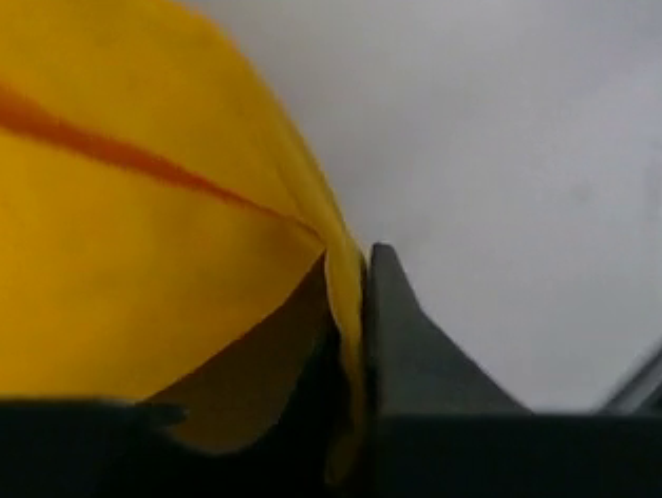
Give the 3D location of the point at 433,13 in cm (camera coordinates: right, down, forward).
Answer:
(4.8, -10.9, 37.3)

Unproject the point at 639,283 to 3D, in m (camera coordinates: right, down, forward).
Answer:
(0.157, 0.018, 0.412)

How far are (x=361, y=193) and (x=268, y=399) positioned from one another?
282 millimetres

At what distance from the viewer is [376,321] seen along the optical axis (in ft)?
0.342

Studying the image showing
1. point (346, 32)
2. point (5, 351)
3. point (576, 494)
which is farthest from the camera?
point (346, 32)

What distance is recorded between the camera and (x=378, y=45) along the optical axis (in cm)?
36.4

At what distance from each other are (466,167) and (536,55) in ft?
0.227

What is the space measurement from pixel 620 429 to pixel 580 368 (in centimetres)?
38.7

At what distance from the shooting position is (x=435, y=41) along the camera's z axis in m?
0.373

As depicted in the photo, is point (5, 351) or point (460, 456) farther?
point (5, 351)

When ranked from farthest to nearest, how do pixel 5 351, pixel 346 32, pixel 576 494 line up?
pixel 346 32 → pixel 5 351 → pixel 576 494

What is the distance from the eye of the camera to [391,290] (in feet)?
0.388

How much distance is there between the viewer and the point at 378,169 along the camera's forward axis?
362mm

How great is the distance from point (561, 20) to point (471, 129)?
7.9 cm

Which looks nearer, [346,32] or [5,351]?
[5,351]

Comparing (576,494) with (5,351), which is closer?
(576,494)

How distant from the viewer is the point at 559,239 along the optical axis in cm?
39.4

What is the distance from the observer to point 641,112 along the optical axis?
411 millimetres

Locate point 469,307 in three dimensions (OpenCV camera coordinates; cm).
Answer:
(6.3, 2.6, 37.9)

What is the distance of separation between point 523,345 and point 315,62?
0.163 m

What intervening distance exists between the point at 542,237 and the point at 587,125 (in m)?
0.062

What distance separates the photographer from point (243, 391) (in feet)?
0.278

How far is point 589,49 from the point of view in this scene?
1.316 ft
